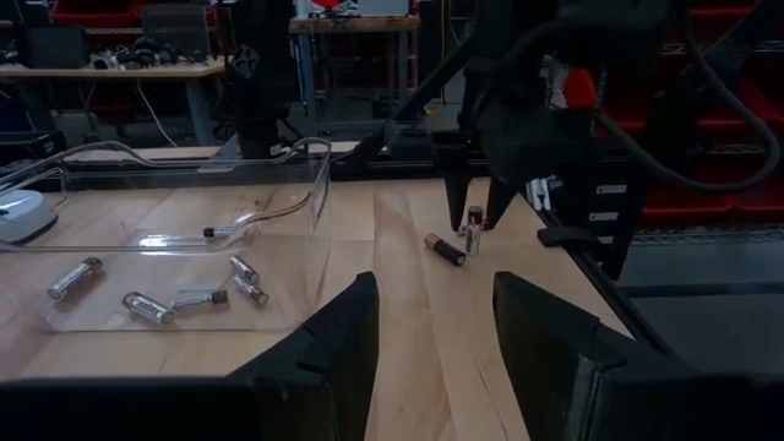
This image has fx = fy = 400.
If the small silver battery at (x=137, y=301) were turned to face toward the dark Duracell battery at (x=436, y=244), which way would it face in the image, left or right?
right
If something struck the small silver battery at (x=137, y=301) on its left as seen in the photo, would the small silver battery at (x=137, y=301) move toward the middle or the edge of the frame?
the middle
